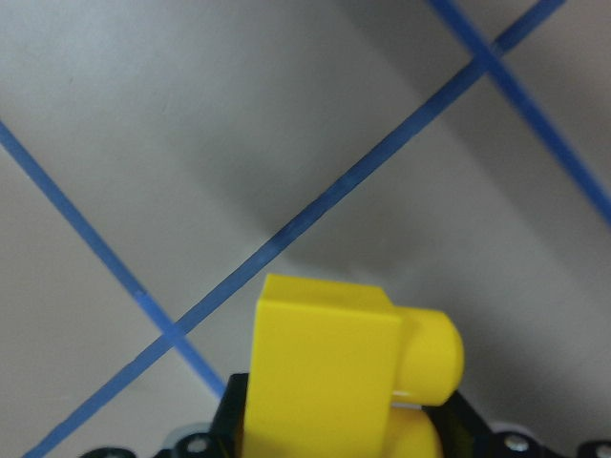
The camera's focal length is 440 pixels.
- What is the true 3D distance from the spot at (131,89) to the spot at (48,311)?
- It comes to 13.8 cm.
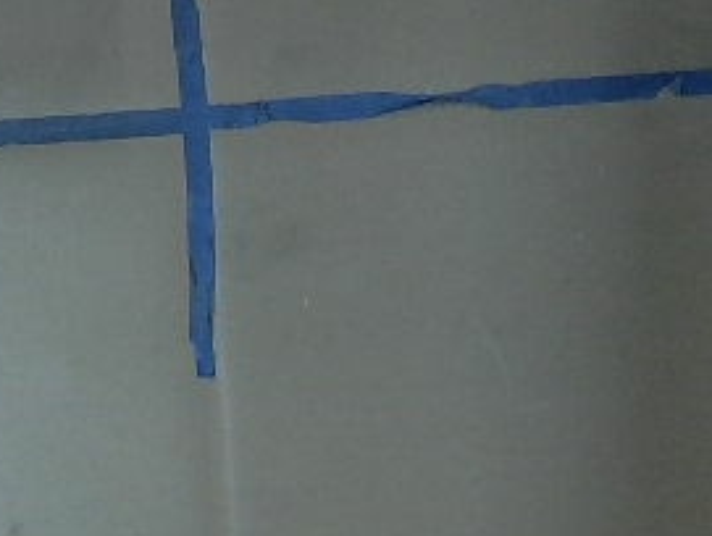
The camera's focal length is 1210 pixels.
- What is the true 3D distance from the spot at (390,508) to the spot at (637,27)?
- It comes to 20.9 cm.
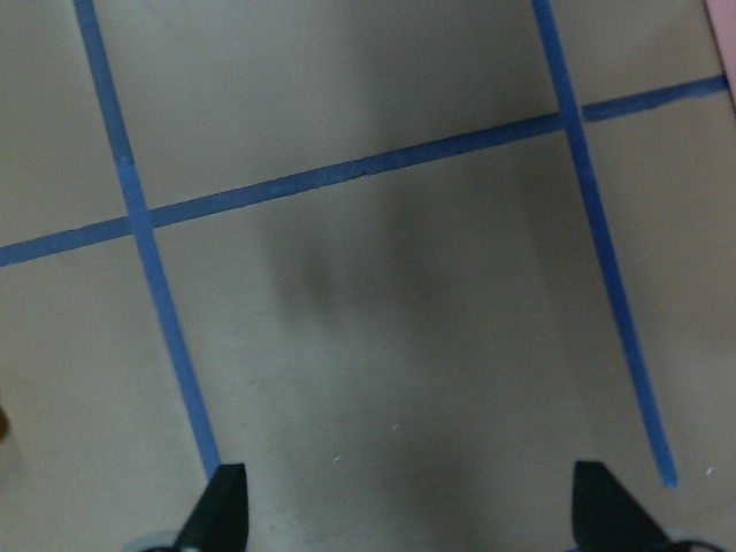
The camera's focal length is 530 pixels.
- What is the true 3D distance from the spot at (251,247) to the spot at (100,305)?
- It comes to 8.5 cm.
